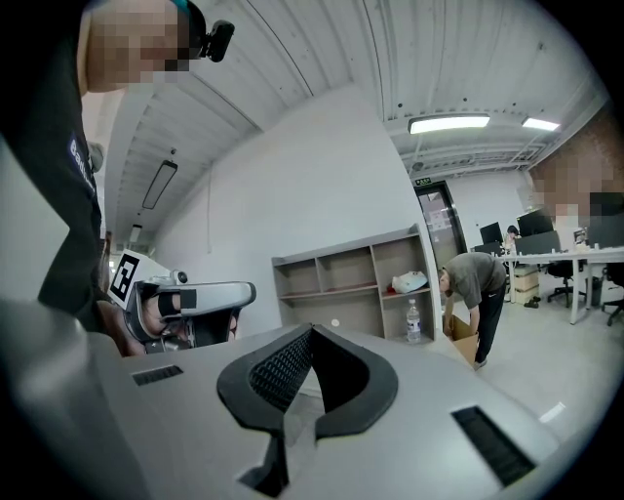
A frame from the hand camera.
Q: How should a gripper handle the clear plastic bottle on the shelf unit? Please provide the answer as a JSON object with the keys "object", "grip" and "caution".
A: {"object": "clear plastic bottle", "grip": "hold it upright around the middle with gentle, even pressure", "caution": "avoid squeezing hard, as the thin plastic may deform"}
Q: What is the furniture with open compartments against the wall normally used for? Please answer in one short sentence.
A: It is normally used for storing and displaying items.
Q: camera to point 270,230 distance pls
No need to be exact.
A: 1.11m
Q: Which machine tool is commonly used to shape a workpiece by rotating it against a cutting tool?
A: A lathe.
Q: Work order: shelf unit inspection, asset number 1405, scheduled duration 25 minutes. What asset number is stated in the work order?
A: Asset number 1405.
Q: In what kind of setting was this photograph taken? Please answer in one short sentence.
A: It was taken indoors in an office-like workspace with desks and monitors.
